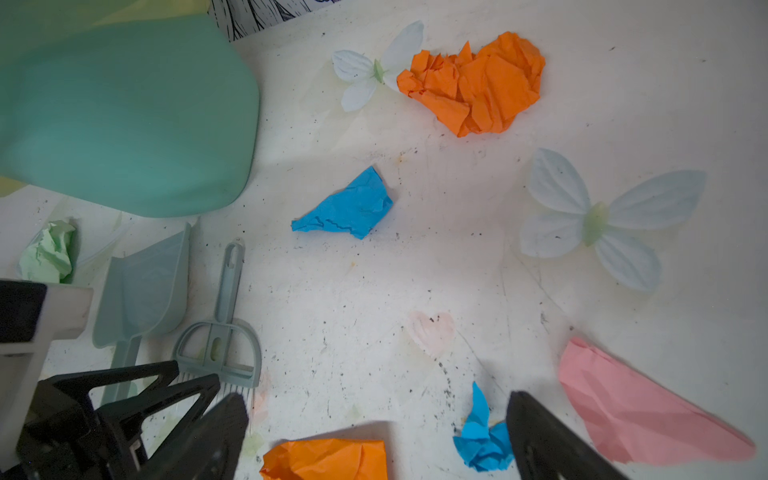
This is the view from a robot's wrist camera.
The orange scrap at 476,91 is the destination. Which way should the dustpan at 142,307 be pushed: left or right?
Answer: right
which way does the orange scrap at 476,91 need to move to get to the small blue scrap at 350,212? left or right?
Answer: left
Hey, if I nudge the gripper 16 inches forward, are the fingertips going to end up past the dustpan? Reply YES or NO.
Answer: YES
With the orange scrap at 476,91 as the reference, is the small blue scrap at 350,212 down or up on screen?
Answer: down
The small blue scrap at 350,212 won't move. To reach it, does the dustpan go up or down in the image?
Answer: up
